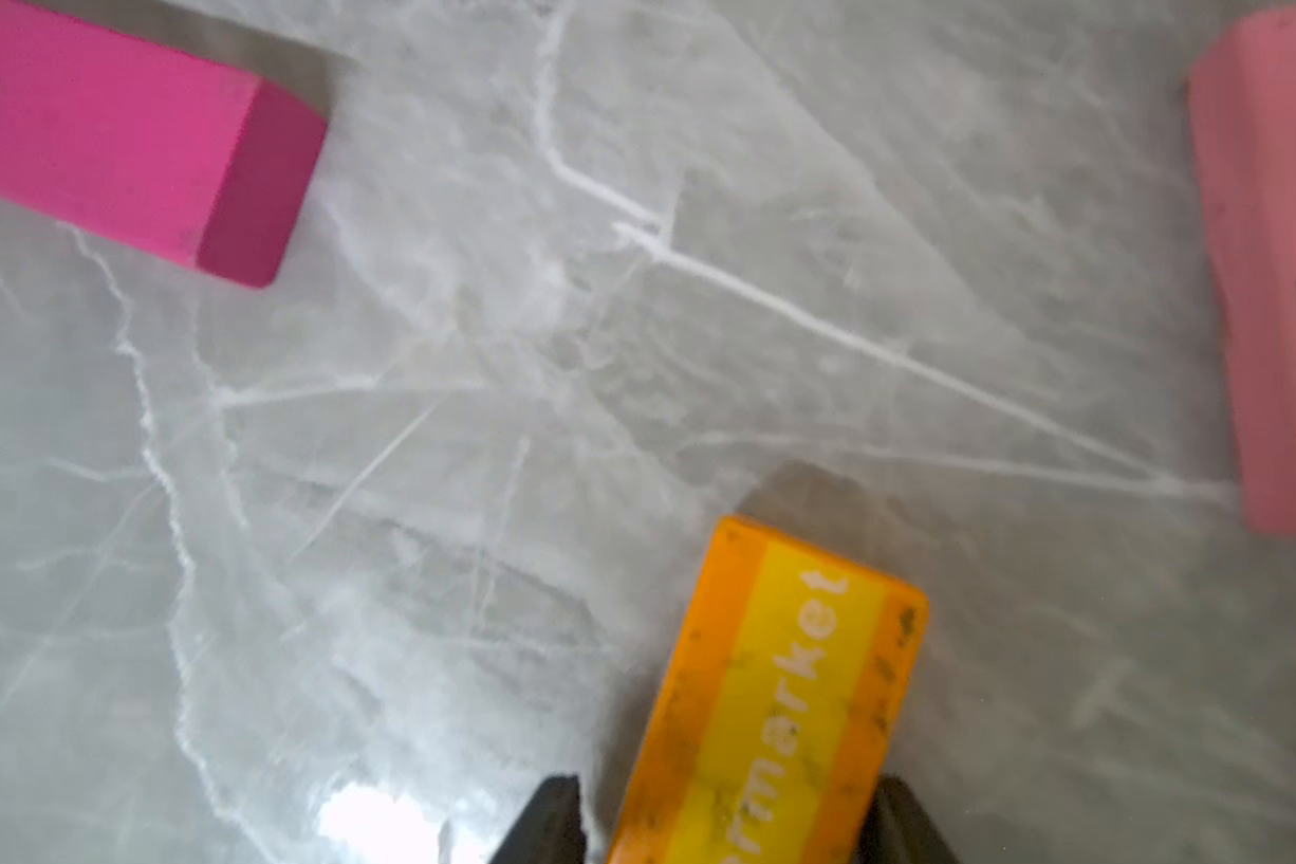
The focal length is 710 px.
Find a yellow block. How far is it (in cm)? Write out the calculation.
Position in the image: (764, 747)
Endpoints: (638, 757), (859, 826)
Apparent size = √((859 − 638)² + (826 − 757)²) = 232 px
Real size ≈ 2.8 cm
Depth = focal length × real size ÷ apparent size = 710 × 2.8 ÷ 232 = 8.6 cm
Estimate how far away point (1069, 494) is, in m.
0.099
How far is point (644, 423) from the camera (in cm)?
10.8
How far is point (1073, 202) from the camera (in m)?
0.103
